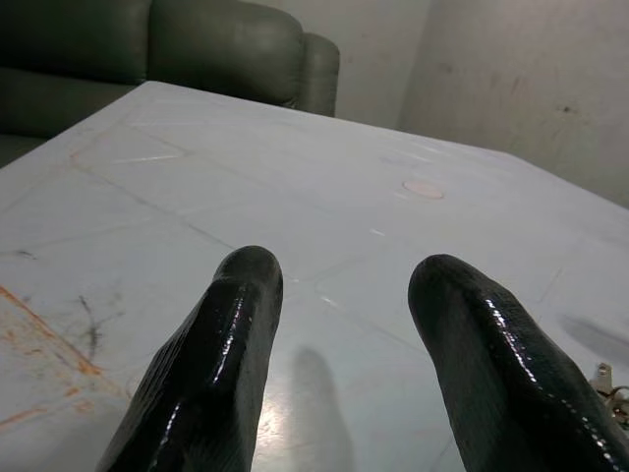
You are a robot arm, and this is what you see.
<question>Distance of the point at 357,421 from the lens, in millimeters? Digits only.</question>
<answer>163</answer>
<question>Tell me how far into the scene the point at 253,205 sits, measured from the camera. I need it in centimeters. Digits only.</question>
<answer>33.3</answer>
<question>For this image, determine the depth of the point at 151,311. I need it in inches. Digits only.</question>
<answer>7.6</answer>
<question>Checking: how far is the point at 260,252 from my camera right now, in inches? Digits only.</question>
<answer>4.0</answer>
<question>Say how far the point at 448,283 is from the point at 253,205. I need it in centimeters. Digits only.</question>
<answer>26.4</answer>
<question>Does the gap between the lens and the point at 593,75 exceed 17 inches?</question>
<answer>yes</answer>
